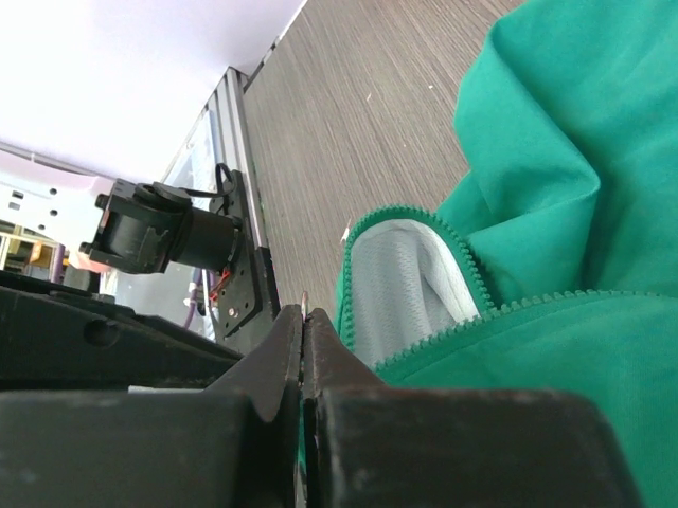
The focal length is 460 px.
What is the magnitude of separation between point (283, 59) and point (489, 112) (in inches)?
15.49

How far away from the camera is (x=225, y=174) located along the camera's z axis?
20.71 inches

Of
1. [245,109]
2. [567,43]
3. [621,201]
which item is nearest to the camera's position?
[621,201]

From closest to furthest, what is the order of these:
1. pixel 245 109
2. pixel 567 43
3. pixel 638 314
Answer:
pixel 638 314, pixel 567 43, pixel 245 109

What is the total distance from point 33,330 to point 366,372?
8.2 centimetres

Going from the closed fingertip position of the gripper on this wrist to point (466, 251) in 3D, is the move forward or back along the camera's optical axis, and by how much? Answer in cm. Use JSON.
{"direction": "forward", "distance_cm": 5.6}

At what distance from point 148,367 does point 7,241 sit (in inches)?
188.14

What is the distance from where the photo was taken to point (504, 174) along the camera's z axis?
210 mm

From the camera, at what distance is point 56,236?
15.29 inches

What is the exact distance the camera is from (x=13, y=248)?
3930 mm

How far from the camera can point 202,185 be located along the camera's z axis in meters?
0.630

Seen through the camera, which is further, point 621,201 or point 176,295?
point 176,295

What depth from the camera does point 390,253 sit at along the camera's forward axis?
0.212 metres

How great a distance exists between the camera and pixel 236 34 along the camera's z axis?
633 mm

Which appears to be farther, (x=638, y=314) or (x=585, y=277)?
(x=585, y=277)

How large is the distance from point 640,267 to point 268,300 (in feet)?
1.052

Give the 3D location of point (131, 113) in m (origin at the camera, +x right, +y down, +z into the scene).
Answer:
(-0.320, -0.217, 0.688)

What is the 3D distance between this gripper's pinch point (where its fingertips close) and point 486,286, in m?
0.090

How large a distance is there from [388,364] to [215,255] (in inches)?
13.80

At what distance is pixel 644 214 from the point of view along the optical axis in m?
0.173

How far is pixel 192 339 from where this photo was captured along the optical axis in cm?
17.6

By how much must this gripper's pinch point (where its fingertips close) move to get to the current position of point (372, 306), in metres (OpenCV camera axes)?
(0.026, 0.003, 0.051)

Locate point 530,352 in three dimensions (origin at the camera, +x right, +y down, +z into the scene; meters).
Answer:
(0.063, 0.033, 0.154)

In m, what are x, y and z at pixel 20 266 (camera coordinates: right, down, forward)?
(-2.830, 0.108, 3.875)

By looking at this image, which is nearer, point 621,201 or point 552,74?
point 621,201

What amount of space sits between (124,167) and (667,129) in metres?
0.776

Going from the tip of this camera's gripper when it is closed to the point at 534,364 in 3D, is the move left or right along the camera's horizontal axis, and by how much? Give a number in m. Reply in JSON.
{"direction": "right", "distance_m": 0.075}
